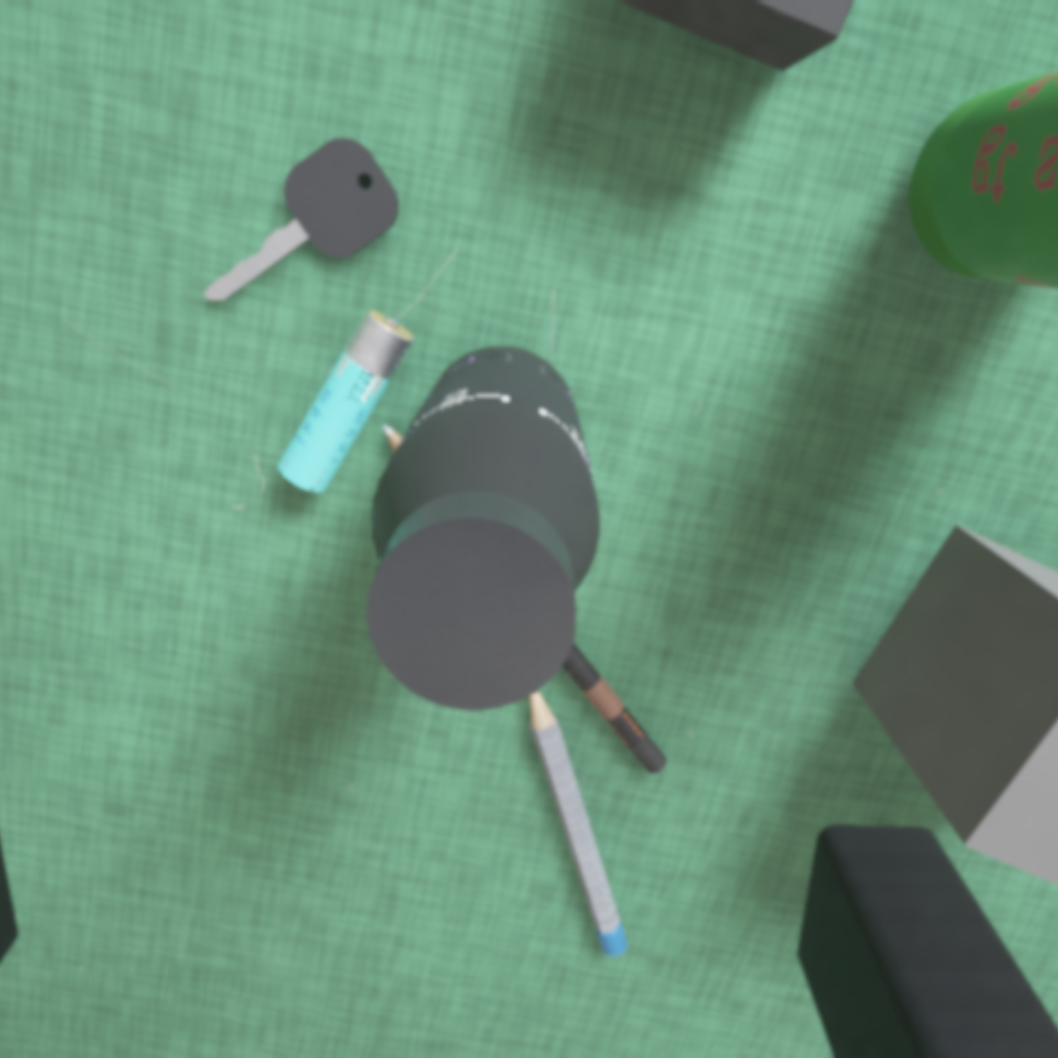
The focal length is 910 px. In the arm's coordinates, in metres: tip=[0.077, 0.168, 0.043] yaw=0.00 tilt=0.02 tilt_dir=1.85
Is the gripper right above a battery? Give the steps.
Battery: pixel (347, 402)
Going straight down, the gripper lands at: (444, 693)
Offset right in the image ≈ -0.036 m
Offset up in the image ≈ 0.020 m
Image right, in the arm's axes = (cos(yaw), sin(yaw)) = (cos(0.00), sin(0.00)) = (1.000, 0.000)
Image up, in the arm's axes = (-sin(yaw), cos(yaw)) = (0.000, 1.000)
Move = offset right × image right + offset up × image up = -0.036 × (1.000, 0.000) + 0.020 × (0.000, 1.000) = (-0.036, 0.020) m
Target = tip + move = (0.077, 0.168) + (-0.036, 0.020) = (0.041, 0.188) m
Distance to move = √((-0.036)² + 0.020²) = 0.041 m
Lined up (within 0.02 m)? 0.041 ≥ 0.02, so no
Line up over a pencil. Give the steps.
Pencil: pixel (576, 827)
Going straight down, the gripper lands at: (444, 693)
Offset right in the image ≈ 0.031 m
Offset up in the image ≈ -0.116 m
Image right, in the arm's axes = (cos(yaw), sin(yaw)) = (cos(0.00), sin(0.00)) = (1.000, 0.000)
Image up, in the arm's axes = (-sin(yaw), cos(yaw)) = (0.000, 1.000)
Move = offset right × image right + offset up × image up = 0.031 × (1.000, 0.000) + (-0.116) × (0.000, 1.000) = (0.031, -0.116) m
Target = tip + move = (0.077, 0.168) + (0.031, -0.116) = (0.108, 0.052) m
Distance to move = √(0.031² + (-0.116)²) = 0.120 m
Already lined up (within 0.02 m)? 0.120 ≥ 0.02, so no
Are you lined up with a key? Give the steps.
Key: pixel (325, 210)
Going straight down, the gripper lands at: (444, 693)
Offset right in the image ≈ -0.042 m
Offset up in the image ≈ 0.067 m
Image right, in the arm's axes = (cos(yaw), sin(yaw)) = (cos(0.00), sin(0.00)) = (1.000, 0.000)
Image up, in the arm's axes = (-sin(yaw), cos(yaw)) = (0.000, 1.000)
Move = offset right × image right + offset up × image up = -0.042 × (1.000, 0.000) + 0.067 × (0.000, 1.000) = (-0.042, 0.067) m
Target = tip + move = (0.077, 0.168) + (-0.042, 0.067) = (0.035, 0.235) m
Distance to move = √((-0.042)² + 0.067²) = 0.079 m
Lined up (within 0.02 m)? 0.079 ≥ 0.02, so no
